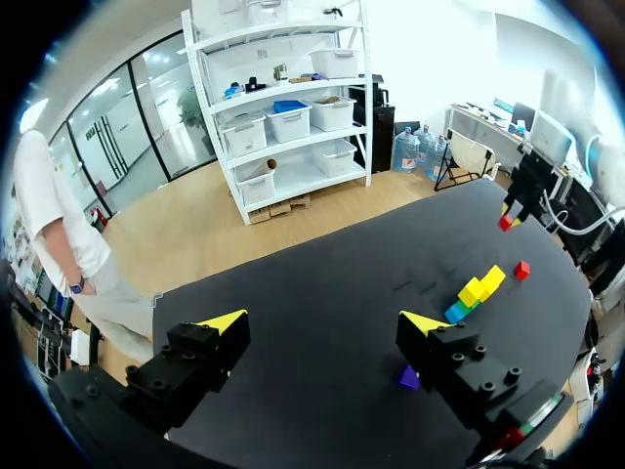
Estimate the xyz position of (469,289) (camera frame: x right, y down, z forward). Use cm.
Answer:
(22.1, 7.6, 24.4)

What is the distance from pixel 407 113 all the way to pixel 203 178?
2596 millimetres

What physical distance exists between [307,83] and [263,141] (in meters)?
0.488

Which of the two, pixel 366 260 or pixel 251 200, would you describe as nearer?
pixel 366 260

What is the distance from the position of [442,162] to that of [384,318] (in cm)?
175.4

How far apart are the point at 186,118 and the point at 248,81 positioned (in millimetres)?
1539

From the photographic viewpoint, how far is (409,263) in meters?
0.391

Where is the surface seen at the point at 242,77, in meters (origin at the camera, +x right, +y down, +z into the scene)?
(-0.619, -1.258, 1.148)

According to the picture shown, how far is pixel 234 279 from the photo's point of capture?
1.306ft

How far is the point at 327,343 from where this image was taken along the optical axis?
30.4cm

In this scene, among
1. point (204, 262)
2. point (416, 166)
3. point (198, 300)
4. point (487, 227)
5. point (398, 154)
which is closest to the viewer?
point (198, 300)

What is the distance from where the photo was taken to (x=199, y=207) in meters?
1.864

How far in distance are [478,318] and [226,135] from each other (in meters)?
1.438

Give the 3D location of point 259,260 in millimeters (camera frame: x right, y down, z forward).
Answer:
(-135, 47, 428)

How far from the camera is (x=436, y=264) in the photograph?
0.382 metres

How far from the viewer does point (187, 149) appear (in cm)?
231.2

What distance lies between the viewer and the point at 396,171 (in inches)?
77.34

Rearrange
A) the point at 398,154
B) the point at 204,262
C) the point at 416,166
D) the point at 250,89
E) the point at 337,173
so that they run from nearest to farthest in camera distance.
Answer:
the point at 250,89
the point at 204,262
the point at 337,173
the point at 398,154
the point at 416,166

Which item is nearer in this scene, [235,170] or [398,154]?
[235,170]

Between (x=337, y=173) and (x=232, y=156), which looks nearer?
(x=232, y=156)

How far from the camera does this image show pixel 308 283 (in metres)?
0.383

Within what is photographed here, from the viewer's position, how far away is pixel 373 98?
4.914 feet

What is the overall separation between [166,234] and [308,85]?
1843 millimetres
